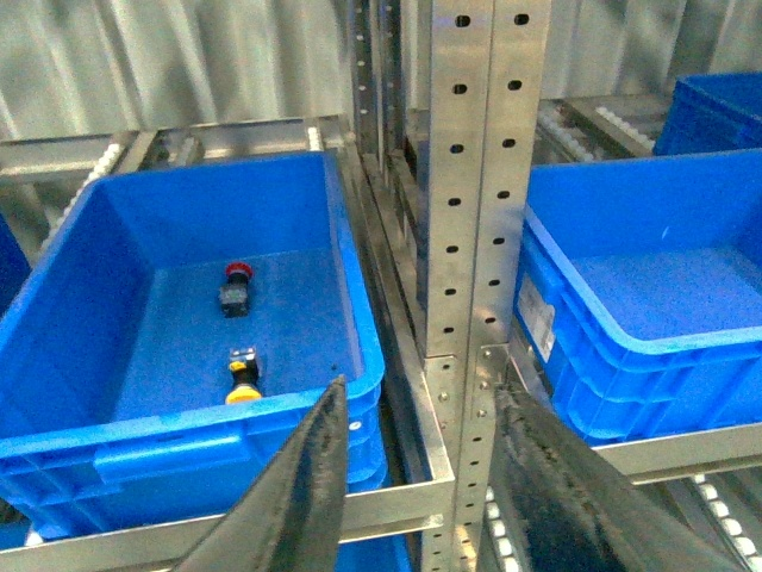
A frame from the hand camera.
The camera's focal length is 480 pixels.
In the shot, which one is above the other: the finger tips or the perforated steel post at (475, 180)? The perforated steel post at (475, 180) appears above the finger tips in the shot.
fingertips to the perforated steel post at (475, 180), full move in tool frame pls Move 0.071 meters right, 0.050 meters down and 0.321 meters forward.
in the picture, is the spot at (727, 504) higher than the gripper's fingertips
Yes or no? No.
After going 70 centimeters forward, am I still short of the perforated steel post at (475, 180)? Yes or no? No
